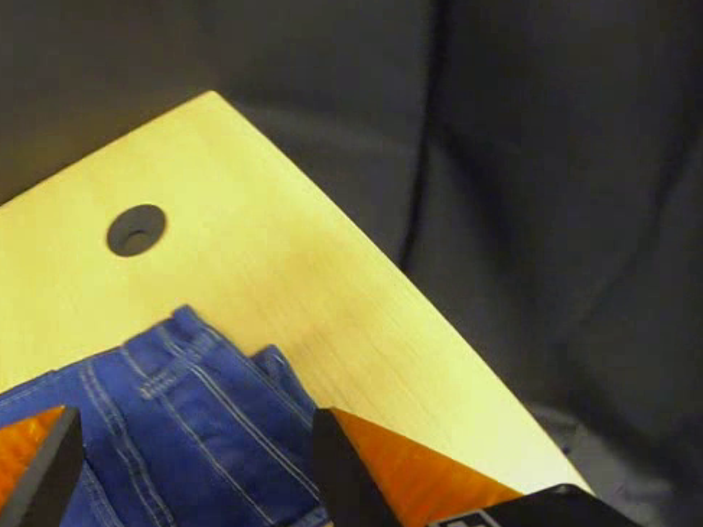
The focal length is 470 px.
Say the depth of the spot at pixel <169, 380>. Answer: It's about 22.4 centimeters away.
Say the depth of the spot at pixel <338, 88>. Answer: It's about 47.8 centimeters away.
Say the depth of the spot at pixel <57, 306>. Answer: It's about 29.1 centimeters away.
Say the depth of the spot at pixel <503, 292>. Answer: It's about 60.0 centimeters away.
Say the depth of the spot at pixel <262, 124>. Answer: It's about 48.6 centimeters away.
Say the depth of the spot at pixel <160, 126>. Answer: It's about 40.8 centimeters away.
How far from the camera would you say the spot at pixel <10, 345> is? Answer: 27.0 centimeters or so.
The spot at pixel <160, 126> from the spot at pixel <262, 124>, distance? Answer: My estimate is 11.9 centimeters.
